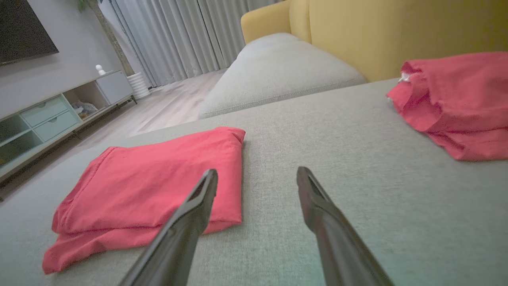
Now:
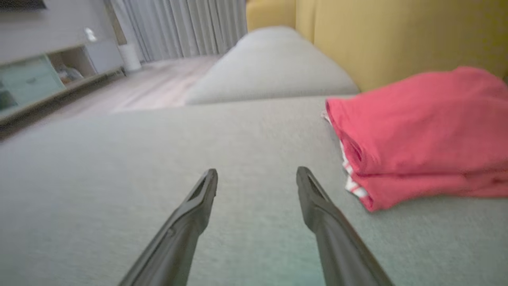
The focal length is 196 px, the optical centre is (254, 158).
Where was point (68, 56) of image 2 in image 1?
[82, 92]
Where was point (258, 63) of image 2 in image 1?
[262, 70]
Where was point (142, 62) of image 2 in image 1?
[150, 88]
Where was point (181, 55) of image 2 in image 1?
[186, 76]
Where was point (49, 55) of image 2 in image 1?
[65, 94]
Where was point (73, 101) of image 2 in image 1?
[91, 133]
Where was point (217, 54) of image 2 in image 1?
[219, 70]
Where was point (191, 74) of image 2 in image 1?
[197, 92]
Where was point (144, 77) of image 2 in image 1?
[154, 101]
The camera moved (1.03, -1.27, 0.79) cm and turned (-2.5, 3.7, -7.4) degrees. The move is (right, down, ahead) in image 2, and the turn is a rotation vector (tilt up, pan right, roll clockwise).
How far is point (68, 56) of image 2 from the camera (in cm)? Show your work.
Match in image 1: (82, 92)
Lens distortion: too large to triangulate
Depth ≈ 210.8 cm
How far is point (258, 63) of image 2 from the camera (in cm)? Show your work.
Match in image 1: (262, 70)
Lens distortion: small
Corrected for the turn = (262, 70) rotated by (2.5, -3.7, 7.4) degrees = (261, 61)
Disparity in x = 261 − 258 = 3 px, too small to triangulate
Depth ≈ 71.9 cm
